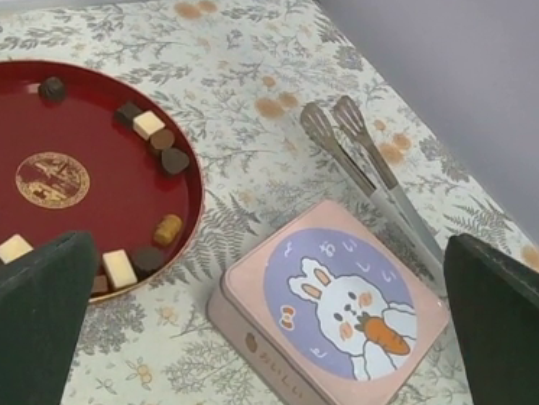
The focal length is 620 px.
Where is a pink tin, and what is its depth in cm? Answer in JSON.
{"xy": [324, 310], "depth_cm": 58.1}
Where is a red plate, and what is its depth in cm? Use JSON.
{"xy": [22, 139], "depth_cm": 63.6}
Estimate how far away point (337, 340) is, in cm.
56.4
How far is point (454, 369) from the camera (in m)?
0.66
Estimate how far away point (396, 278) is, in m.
0.64
